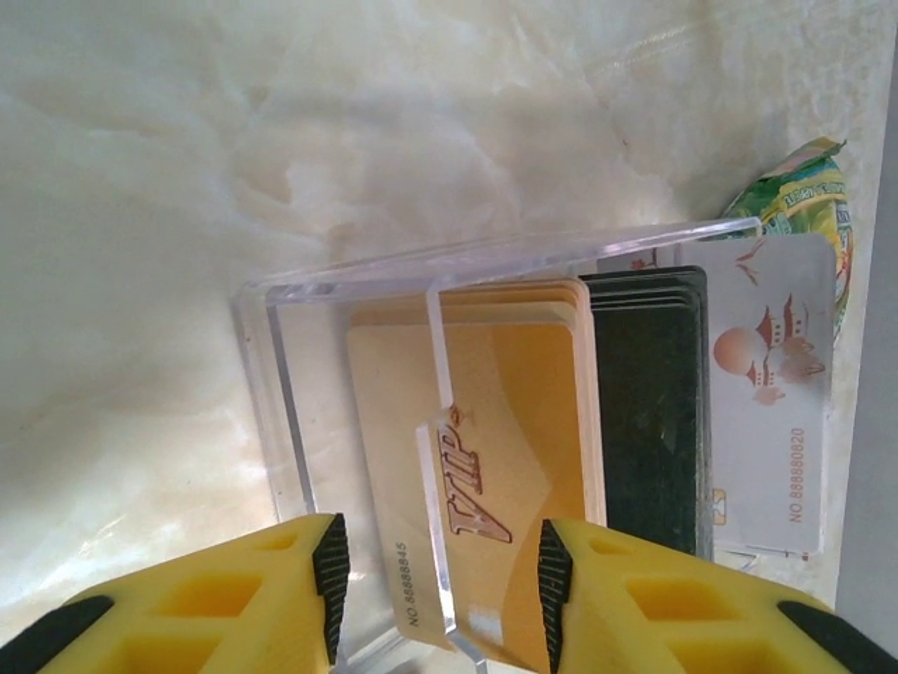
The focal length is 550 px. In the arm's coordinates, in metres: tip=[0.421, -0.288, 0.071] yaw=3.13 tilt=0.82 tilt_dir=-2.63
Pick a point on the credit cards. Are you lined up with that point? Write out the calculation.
Credit cards: pixel (479, 421)
Spot straight below the gripper: (294, 471)
Error right in the image ~ 0.026 m
Error up in the image ~ 0.014 m
Image right, in the arm's axes = (cos(yaw), sin(yaw)) = (cos(3.13), sin(3.13)) = (-1.000, 0.012)
Image up, in the arm's axes = (-sin(yaw), cos(yaw)) = (-0.012, -1.000)
Move = error right * image right + error up * image up = 0.026 * (-1.000, 0.012) + 0.014 * (-0.012, -1.000) = (-0.026, -0.014) m
Goal = tip + move = (0.421, -0.288) + (-0.026, -0.014) = (0.395, -0.302) m
Length of the move = sqrt((-0.026)**2 + (-0.014)**2) = 0.030 m
Lined up (within 0.02 m)? 0.030 >= 0.02, so no
